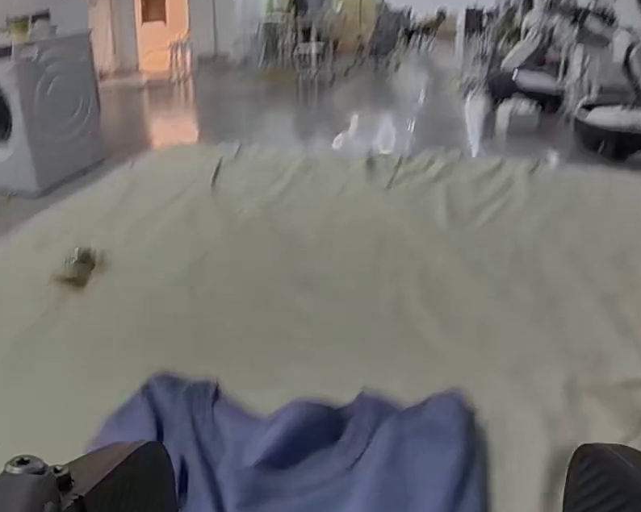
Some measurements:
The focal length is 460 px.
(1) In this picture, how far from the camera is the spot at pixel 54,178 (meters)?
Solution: around 2.248 meters
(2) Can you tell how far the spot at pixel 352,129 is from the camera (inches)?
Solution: around 131.5 inches
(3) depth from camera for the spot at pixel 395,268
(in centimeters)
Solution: around 59.5 centimeters
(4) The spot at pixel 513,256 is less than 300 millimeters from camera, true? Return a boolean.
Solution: false
